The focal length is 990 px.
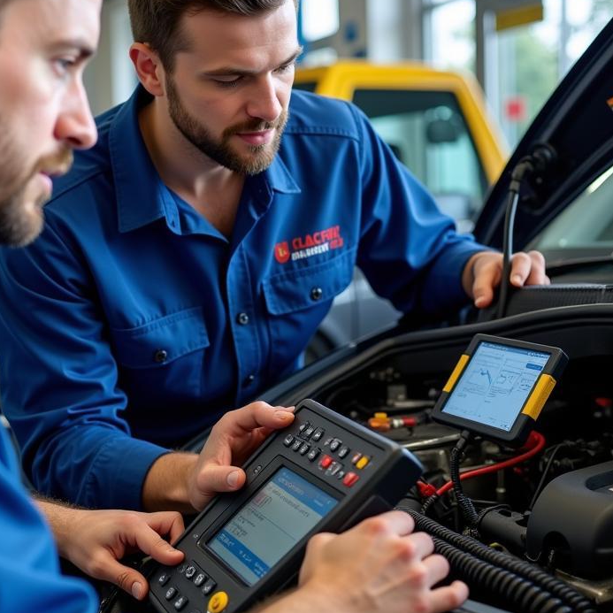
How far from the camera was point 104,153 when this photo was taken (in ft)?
5.82

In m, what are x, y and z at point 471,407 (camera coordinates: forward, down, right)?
(1.32, 0.13, 0.22)

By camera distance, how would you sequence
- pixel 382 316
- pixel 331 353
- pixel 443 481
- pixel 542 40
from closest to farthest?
1. pixel 443 481
2. pixel 331 353
3. pixel 382 316
4. pixel 542 40

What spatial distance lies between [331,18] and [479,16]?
2.23 m

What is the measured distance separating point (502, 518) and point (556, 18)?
6.92 m

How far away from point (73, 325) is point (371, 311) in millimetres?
2317

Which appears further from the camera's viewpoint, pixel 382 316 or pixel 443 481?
pixel 382 316

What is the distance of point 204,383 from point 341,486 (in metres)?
0.78

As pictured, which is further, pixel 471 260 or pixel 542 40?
pixel 542 40

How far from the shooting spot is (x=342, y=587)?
2.98ft

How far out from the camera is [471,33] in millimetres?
8338

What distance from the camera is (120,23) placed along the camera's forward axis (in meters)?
13.4

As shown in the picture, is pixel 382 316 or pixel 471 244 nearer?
pixel 471 244

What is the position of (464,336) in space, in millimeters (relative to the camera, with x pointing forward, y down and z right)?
(1574, 47, 248)

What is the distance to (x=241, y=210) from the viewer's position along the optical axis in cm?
180

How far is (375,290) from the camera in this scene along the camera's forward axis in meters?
2.11

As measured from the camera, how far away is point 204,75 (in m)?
1.65

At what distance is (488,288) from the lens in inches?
68.3

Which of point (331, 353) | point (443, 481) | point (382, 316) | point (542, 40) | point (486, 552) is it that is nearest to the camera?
point (486, 552)

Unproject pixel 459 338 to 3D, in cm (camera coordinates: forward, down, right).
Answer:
(158, 5, 24)

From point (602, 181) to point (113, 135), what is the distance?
101cm

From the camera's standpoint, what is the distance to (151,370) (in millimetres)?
1722

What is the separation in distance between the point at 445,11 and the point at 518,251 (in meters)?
7.14
